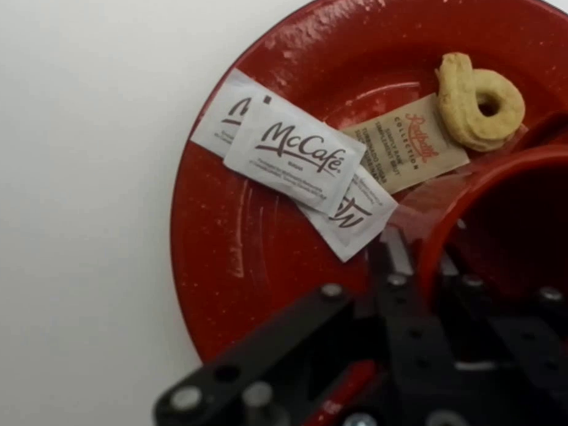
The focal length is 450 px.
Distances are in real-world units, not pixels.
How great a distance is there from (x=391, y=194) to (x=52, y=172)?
0.187m

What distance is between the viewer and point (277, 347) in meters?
0.098

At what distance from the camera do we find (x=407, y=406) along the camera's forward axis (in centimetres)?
7.6

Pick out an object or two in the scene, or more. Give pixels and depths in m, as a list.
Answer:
- looped cookie (464, 115): 0.228 m
- Redpath sugar packet (410, 146): 0.243 m

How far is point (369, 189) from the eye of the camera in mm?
243

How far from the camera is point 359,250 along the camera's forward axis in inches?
9.65

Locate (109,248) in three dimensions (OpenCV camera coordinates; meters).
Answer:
(-0.094, 0.020, 0.254)

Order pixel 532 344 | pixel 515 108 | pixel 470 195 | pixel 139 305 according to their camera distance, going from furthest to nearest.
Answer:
pixel 139 305
pixel 515 108
pixel 470 195
pixel 532 344

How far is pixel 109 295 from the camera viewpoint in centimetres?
25.3

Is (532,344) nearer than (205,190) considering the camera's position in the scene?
Yes

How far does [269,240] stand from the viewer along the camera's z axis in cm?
24.8

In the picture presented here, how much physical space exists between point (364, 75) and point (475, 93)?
6.0cm

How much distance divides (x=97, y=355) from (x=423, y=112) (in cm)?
22.0

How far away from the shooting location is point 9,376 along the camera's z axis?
0.253 metres

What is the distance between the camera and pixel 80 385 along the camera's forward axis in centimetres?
25.0

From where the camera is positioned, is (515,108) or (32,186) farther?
(32,186)

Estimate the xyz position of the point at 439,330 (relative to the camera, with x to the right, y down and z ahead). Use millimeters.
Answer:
(35, 26, 97)

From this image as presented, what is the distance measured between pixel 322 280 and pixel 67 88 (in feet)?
0.583
